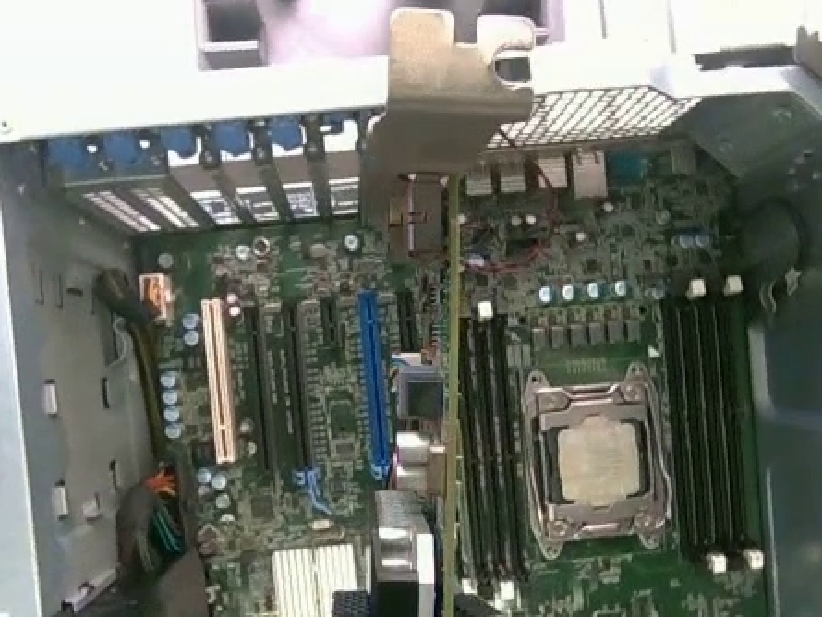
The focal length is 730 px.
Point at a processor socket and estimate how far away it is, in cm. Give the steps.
Pixel: (599, 481)
Opposite edges: (590, 384), (602, 537)
Span in the image = √((602 − 590)² + (537 − 384)²) = 153 px
Actual span ≈ 8.3 cm
Depth = focal length × actual span / span in the image = 730 × 8.3 / 153 = 39.6 cm
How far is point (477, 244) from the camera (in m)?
0.392
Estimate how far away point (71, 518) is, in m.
0.281
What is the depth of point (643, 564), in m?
0.398
